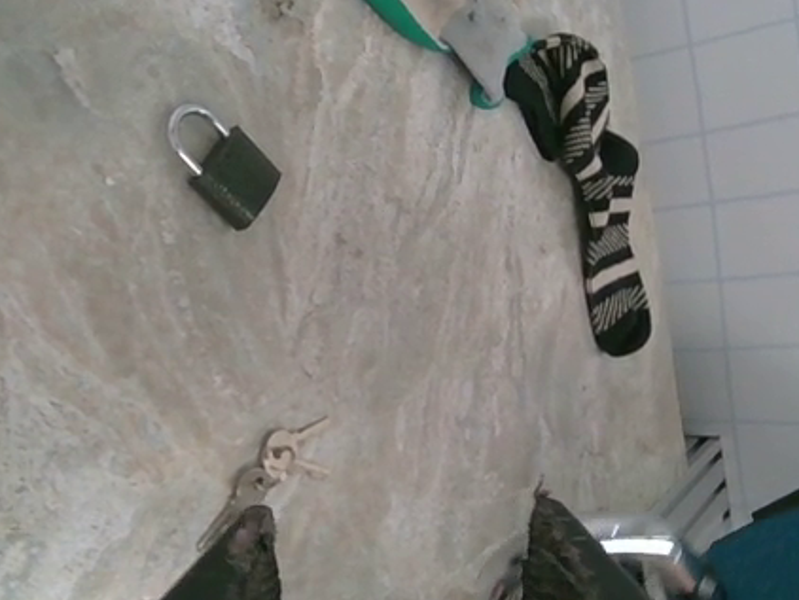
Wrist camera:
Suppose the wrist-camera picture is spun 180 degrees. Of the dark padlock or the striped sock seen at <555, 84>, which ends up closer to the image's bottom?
the striped sock
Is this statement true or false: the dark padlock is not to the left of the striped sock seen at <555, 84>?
false
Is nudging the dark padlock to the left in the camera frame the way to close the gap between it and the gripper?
no
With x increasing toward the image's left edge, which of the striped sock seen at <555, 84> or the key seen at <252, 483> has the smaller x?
the striped sock
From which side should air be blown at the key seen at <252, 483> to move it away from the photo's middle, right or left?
right
